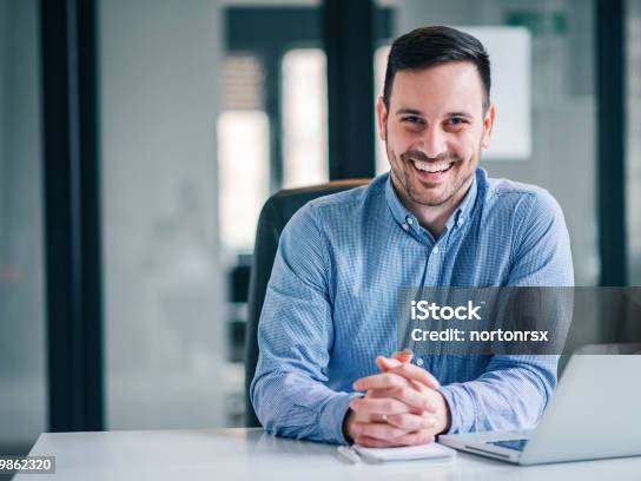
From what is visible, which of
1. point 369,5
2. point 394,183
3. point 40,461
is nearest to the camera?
point 40,461

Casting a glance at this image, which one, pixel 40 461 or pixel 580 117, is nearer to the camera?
pixel 40 461

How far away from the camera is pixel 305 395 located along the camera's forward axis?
1357 mm

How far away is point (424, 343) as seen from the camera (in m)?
1.25

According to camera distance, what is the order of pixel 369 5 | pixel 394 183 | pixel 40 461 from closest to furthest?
pixel 40 461 < pixel 394 183 < pixel 369 5

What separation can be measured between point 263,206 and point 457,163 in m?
0.41

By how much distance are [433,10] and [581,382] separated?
230cm

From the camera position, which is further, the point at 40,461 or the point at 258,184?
the point at 258,184

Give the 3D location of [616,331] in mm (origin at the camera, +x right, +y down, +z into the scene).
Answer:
(416, 128, 1193)

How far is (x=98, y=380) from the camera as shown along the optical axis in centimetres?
307

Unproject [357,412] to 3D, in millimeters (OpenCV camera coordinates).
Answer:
(54, 249, 1240)

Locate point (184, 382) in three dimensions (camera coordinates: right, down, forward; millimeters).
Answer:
(-502, 524, 3158)

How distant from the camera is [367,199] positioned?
165 cm

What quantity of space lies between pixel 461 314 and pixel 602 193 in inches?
86.2

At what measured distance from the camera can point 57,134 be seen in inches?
118

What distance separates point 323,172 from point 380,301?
163 centimetres

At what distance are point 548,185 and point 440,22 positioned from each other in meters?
0.73

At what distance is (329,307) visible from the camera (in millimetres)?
1544

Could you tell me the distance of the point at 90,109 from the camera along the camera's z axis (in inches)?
119

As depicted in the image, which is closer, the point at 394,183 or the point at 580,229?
the point at 394,183

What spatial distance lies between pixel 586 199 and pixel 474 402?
2087 millimetres

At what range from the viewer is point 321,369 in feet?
4.96

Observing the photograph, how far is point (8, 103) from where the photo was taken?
3017 mm
